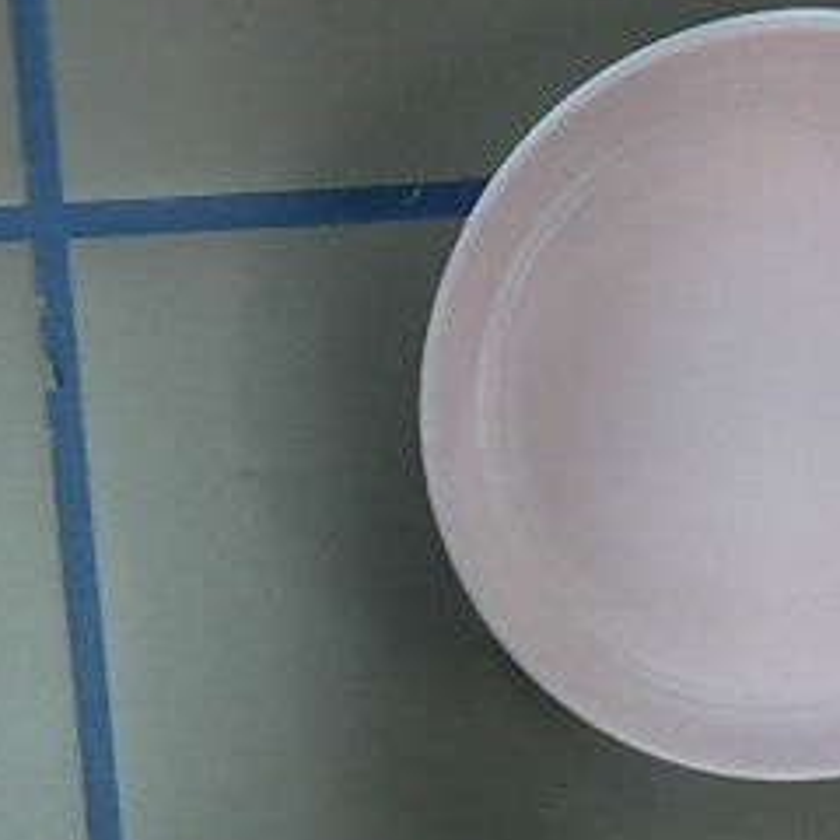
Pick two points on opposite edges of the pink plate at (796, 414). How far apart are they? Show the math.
True size ≈ 20.6 cm
Edges: (796, 12), (796, 775)
Size in pixels = 775 - 12 = 763 px
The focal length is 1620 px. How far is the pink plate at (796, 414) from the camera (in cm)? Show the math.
Distance = focal length × true size / size in pixels = 1620 × 20.6 / 763 = 43.7 cm
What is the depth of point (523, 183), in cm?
42.2
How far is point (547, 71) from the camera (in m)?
0.445
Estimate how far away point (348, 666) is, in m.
0.473
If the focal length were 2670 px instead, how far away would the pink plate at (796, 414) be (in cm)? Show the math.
Distance = focal length × true size / size in pixels = 2670 × 20.6 / 763 = 72.1 cm
